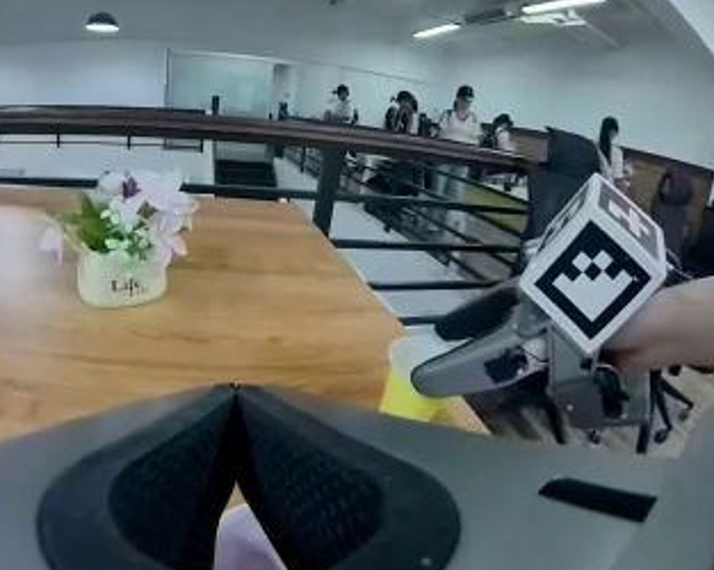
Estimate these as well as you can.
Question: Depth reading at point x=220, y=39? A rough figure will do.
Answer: 15 ft

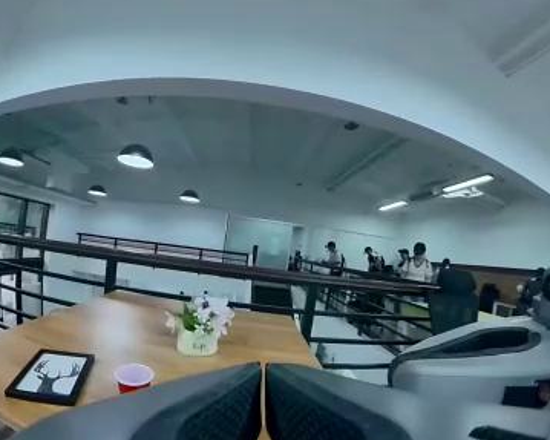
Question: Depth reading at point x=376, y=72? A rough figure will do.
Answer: 5 ft

